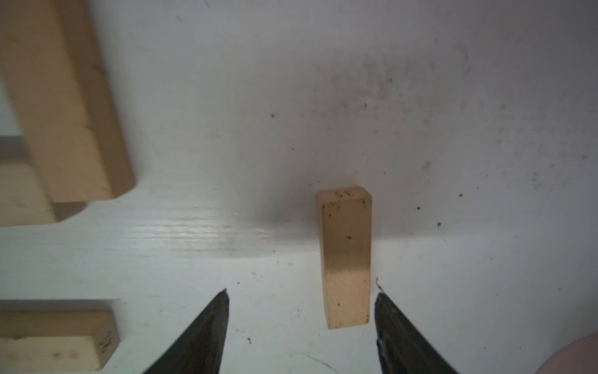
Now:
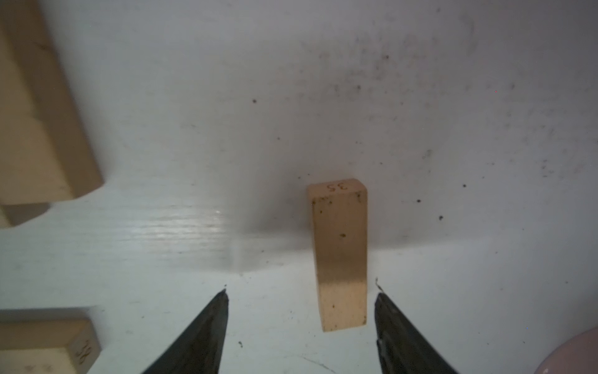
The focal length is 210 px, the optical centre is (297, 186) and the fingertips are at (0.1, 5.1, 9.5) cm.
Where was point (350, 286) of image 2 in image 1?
[354, 285]
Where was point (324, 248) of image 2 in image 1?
[331, 249]
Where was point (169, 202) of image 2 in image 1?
[192, 204]
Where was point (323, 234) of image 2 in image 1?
[331, 236]
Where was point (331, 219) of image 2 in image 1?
[338, 223]
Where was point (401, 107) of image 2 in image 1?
[402, 123]
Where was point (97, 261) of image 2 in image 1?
[123, 256]
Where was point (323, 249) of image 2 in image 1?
[330, 250]
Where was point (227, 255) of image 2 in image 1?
[242, 254]
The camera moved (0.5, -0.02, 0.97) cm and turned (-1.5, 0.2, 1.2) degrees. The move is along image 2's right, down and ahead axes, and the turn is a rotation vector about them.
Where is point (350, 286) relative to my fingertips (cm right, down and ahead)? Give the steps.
Match in image 1: (354, 285)
Lens distortion: small
Corrected for the turn = (354, 285) rotated by (1.5, -0.2, -1.2) degrees = (355, 277)
Parallax in y = 277 - 286 = -9 px, too small to triangulate
Estimated depth ≈ 10.5 cm
Right of the camera ≈ 2.6 cm
Down from the camera ≈ 4.7 cm
Offset = (right, down, depth) - fingertips = (2.6, 4.7, 10.5) - (0.1, 5.1, 9.5) = (2.5, -0.4, 1.0) cm
Would closing now pinch that exact spot? maybe
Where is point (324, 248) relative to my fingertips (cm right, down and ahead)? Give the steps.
Match in image 1: (331, 249)
Lens distortion: small
Corrected for the turn = (331, 249) rotated by (1.5, -0.2, -1.2) degrees = (331, 242)
Parallax in x = 331 - 324 = 7 px, too small to triangulate
Estimated depth ≈ 9.5 cm
Right of the camera ≈ 1.2 cm
Down from the camera ≈ 2.6 cm
Offset = (right, down, depth) - fingertips = (1.2, 2.6, 9.5) - (0.1, 5.1, 9.5) = (1.1, -2.5, 0.0) cm
Would closing now pinch that exact spot? no
